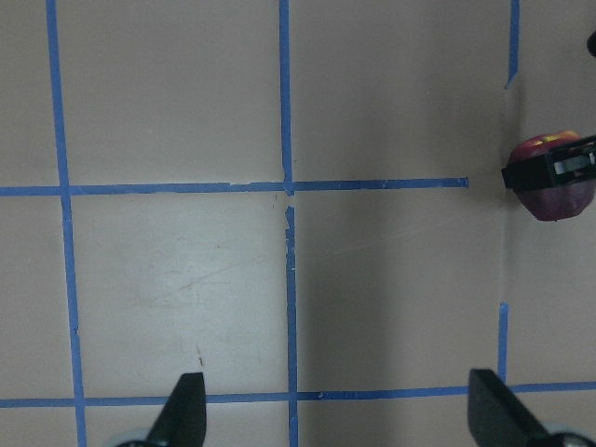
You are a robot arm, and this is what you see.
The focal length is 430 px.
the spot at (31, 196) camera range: 0.459 m.
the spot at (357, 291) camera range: 0.480 m.
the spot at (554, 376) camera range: 0.497 m.
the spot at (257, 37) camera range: 0.448 m.
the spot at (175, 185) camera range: 0.462 m.
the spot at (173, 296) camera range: 0.475 m.
